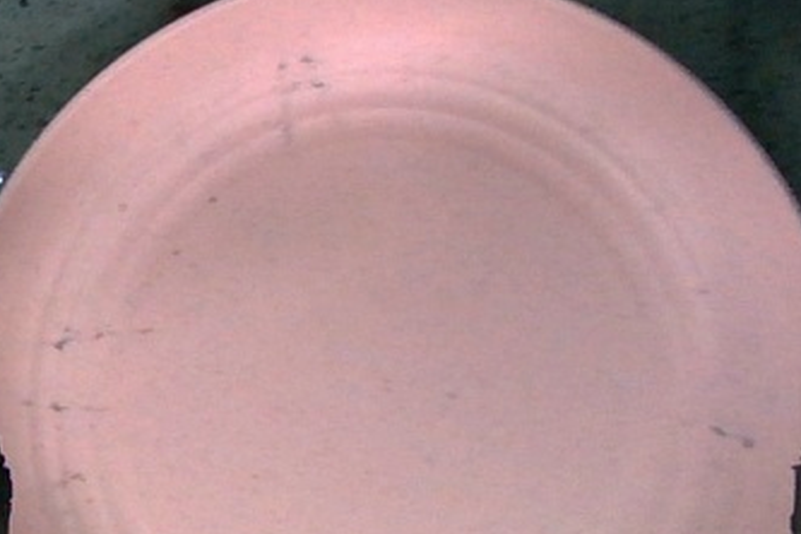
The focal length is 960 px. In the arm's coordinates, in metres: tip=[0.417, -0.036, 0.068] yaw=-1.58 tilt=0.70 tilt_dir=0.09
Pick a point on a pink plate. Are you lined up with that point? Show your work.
Pink plate: at (398, 345)
Where the gripper would land if it went straight down: (379, 453)
Offset right in the picture ≈ 0.005 m
Offset up in the picture ≈ 0.029 m
Picture right, in the arm's axes = (cos(yaw), sin(yaw)) = (cos(-1.58), sin(-1.58)) = (-0.009, -1.000)
Picture up, in the arm's axes = (-sin(yaw), cos(yaw)) = (1.000, -0.009)
Move = offset right × picture right + offset up × picture up = 0.005 × (-0.009, -1.000) + 0.029 × (1.000, -0.009) = (0.029, -0.005) m
Goal = tip + move = (0.417, -0.036) + (0.029, -0.005) = (0.446, -0.041) m
Length of the move = √(0.029² + (-0.005)²) = 0.029 m
Lined up (within 0.02 m)? 0.029 ≥ 0.02, so no
